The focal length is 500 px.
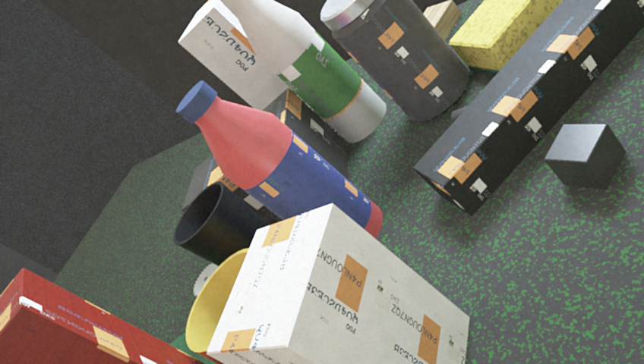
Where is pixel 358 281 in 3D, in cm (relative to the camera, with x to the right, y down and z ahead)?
(1.8, 5.0, 25.2)

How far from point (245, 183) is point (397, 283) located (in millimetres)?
157

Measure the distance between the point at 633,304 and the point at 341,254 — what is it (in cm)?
14.6

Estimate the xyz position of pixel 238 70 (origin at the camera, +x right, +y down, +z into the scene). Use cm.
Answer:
(-9.4, -12.5, 56.3)

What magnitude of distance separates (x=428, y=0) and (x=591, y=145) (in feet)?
2.105

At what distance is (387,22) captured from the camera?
0.411m

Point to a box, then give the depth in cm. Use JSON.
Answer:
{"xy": [333, 301], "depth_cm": 23.6}

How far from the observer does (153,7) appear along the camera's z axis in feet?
3.799

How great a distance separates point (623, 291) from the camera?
10.09 inches

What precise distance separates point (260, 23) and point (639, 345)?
39.1 cm

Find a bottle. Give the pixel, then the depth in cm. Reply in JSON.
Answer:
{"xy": [273, 161], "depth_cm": 37.4}

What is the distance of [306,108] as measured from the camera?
54.0 centimetres

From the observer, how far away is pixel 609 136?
0.294 meters

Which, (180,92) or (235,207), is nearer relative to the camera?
(235,207)

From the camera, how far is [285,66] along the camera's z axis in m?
0.497

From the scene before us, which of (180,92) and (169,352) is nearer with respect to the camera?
(169,352)

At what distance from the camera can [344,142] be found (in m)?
0.569

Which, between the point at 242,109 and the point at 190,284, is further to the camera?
the point at 190,284

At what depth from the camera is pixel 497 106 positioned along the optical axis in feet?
1.166

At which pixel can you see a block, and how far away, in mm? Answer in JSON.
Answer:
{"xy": [585, 155], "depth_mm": 288}
